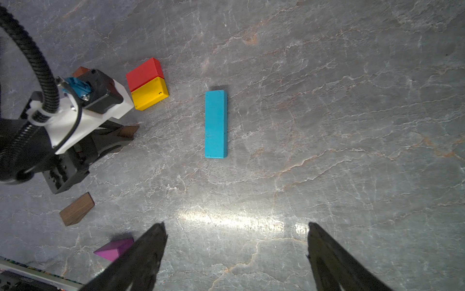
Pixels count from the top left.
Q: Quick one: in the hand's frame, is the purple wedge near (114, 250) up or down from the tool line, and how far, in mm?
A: The TCP, moving up or down in the gripper's own frame to center on the purple wedge near (114, 250), needs to go 178 mm down.
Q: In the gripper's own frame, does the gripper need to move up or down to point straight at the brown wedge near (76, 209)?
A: In the gripper's frame, pointing straight at the brown wedge near (76, 209) requires the gripper to move down.
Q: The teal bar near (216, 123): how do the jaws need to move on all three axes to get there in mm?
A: Reaching the teal bar near (216, 123) means the fingers travel 25 mm left, 8 mm up and 155 mm forward.
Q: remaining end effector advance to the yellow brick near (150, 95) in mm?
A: The approach-axis offset between the TCP and the yellow brick near (150, 95) is 197 mm.
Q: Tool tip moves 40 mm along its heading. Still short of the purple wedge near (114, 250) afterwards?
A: Yes.
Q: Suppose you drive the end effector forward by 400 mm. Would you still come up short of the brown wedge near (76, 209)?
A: No.
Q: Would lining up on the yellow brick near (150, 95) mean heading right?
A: No.
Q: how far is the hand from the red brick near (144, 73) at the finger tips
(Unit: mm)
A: Straight-line range from the fingertips to the red brick near (144, 73): 265 mm.
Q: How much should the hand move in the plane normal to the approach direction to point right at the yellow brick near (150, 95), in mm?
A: The in-plane displacement from the gripper axis to the yellow brick near (150, 95) amounts to 131 mm left and 36 mm up.
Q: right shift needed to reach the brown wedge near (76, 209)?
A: No.
